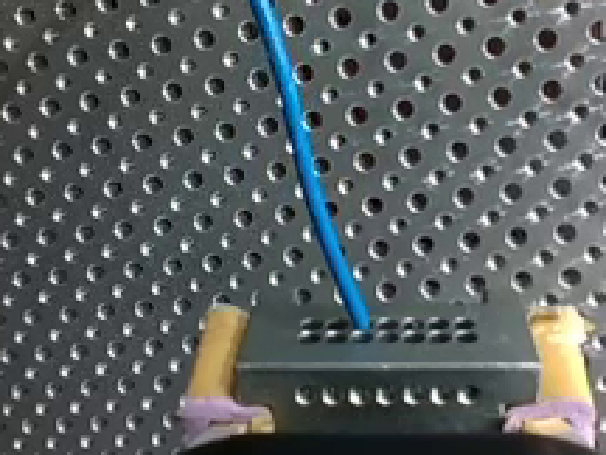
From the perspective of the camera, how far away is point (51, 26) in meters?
0.379

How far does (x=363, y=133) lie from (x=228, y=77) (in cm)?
6.3

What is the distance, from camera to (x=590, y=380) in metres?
0.360

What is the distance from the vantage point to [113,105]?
38.3cm

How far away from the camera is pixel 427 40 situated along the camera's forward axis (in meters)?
0.335

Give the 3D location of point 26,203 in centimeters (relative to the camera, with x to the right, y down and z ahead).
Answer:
(-12.9, -1.1, 41.2)

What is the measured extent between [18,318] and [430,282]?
208 mm

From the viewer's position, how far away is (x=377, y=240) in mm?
369

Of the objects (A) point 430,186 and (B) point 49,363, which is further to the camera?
(B) point 49,363

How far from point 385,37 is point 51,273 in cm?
20.1

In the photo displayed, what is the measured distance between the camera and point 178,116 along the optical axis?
0.376 m

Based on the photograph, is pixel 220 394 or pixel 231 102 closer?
pixel 220 394

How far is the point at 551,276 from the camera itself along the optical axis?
0.351 m

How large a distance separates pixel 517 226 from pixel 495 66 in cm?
6.8

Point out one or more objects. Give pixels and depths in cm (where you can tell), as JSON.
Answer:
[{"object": "blue cable", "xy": [287, 85]}, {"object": "connector", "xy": [385, 377], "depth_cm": 11.1}]

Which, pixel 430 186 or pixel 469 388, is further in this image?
pixel 430 186

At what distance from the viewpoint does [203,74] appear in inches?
14.42

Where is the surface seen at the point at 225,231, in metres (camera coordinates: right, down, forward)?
(-0.035, 0.002, 0.388)
